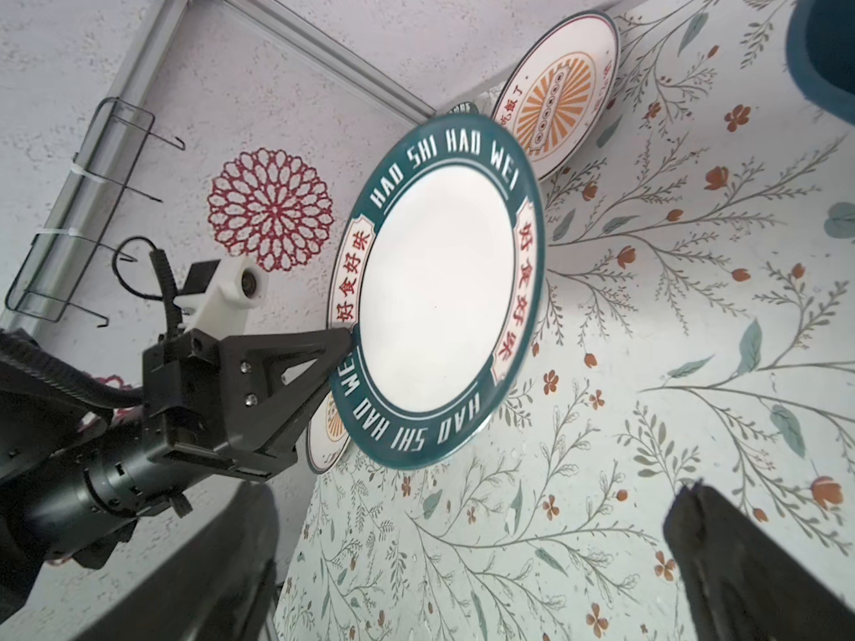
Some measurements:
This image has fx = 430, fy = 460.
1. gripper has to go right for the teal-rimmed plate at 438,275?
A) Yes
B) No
B
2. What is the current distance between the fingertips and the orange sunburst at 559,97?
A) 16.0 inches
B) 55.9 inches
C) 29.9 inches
A
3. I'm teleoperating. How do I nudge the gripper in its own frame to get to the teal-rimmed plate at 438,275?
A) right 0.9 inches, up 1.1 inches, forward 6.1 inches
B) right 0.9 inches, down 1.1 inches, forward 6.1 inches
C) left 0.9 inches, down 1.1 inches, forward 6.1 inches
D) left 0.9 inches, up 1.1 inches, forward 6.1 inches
C
